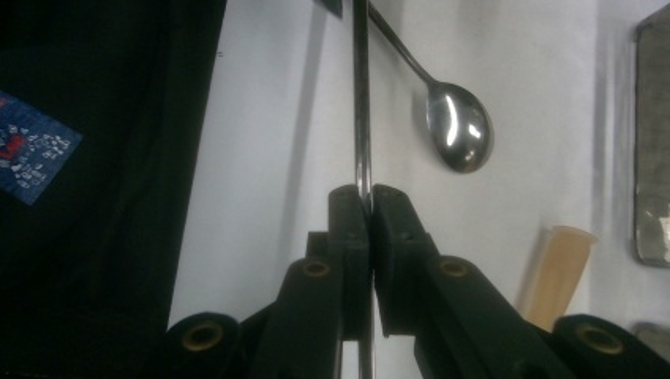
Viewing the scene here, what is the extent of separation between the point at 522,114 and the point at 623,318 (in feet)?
0.415

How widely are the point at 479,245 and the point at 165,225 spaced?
20.2cm

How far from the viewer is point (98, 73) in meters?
0.198

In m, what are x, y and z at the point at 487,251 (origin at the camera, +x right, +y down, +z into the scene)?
(0.083, 0.033, 0.185)

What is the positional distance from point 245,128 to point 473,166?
0.123 m

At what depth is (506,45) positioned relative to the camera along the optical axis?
20.0 cm

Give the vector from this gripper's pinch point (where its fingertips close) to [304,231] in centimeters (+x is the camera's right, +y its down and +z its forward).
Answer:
(-2.4, 1.2, 6.3)

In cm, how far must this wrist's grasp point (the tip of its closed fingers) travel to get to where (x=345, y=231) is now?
2.9

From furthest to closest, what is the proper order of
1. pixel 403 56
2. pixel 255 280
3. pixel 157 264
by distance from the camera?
pixel 157 264 > pixel 403 56 > pixel 255 280

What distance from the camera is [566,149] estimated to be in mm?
197

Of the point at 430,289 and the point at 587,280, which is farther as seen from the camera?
the point at 587,280

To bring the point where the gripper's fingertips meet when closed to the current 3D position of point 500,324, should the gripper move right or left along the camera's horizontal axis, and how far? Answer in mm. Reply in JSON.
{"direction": "right", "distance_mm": 18}

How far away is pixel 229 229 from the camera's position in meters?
0.171

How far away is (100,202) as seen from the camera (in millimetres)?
220

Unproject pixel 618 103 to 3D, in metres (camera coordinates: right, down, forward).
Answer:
(0.171, -0.052, 0.204)

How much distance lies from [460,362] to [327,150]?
138 mm

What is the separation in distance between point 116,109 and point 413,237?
0.682ft

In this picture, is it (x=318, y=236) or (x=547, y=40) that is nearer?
(x=318, y=236)

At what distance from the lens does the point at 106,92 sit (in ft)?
0.662

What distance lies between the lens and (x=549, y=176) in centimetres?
19.4

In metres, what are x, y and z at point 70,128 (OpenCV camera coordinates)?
(-0.149, -0.035, 0.192)

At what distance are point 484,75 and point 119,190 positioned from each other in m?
0.239

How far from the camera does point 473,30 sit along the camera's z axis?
0.198m

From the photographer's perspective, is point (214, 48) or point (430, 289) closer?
point (430, 289)

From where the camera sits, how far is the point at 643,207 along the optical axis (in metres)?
0.188

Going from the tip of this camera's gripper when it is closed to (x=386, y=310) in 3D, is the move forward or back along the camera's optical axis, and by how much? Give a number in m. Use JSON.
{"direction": "back", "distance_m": 0.031}

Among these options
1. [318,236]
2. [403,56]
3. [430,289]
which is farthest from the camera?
[403,56]
